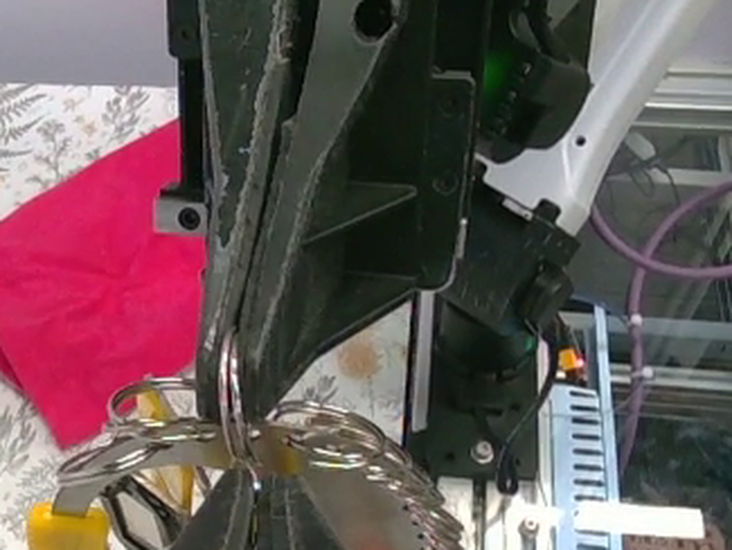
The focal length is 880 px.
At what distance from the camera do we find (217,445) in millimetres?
145

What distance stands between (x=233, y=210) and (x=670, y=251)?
0.578m

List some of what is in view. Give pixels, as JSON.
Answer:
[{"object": "keyring", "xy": [343, 429]}]

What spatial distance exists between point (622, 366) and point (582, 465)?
0.278ft

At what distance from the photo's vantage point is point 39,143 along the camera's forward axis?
74.7 centimetres

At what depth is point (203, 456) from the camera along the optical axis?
146 millimetres

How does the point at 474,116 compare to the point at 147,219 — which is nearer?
the point at 474,116

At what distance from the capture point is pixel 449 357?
1.925ft

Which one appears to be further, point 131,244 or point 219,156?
point 131,244

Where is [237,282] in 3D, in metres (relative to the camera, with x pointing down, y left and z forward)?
(0.001, 0.022, 0.150)

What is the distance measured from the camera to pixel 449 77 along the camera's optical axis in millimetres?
201

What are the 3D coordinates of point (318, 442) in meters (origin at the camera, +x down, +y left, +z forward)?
(0.030, 0.008, 0.154)

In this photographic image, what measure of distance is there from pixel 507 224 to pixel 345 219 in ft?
1.027

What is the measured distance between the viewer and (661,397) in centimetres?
59.4

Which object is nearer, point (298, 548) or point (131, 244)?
point (298, 548)

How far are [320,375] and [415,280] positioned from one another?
1.306 feet

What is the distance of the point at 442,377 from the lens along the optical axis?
1.920 ft

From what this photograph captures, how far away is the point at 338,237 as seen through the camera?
0.195m
